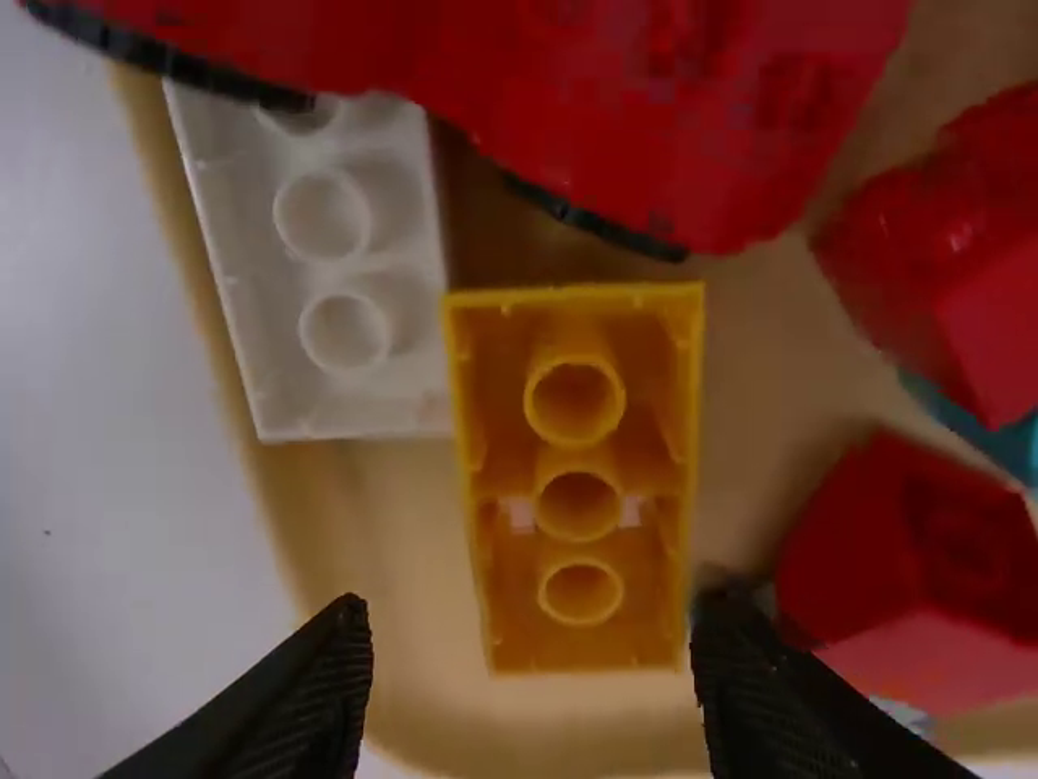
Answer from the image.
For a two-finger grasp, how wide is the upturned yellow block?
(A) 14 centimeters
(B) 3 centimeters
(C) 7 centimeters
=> (B)
